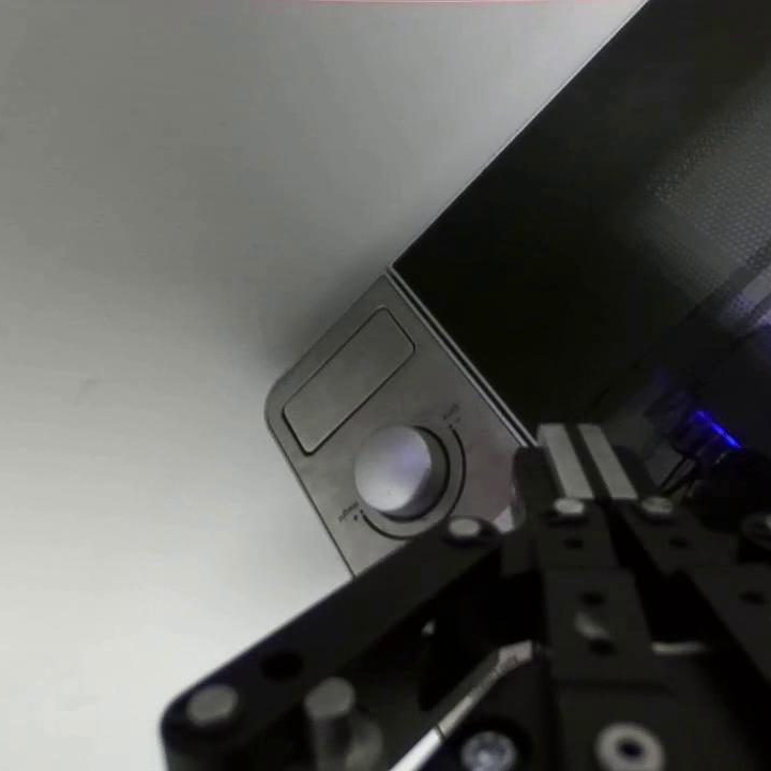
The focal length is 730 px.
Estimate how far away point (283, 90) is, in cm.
22.7
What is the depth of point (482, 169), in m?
0.295
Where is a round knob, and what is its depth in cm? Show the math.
Pixel: (399, 471)
Endpoints: (380, 512), (421, 430)
Span in the image = √((421 - 380)² + (512 - 430)²) = 92 px
Physical span ≈ 3.1 cm
Depth = focal length × physical span / span in the image = 730 × 3.1 / 92 = 24.6 cm
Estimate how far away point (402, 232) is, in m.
0.295
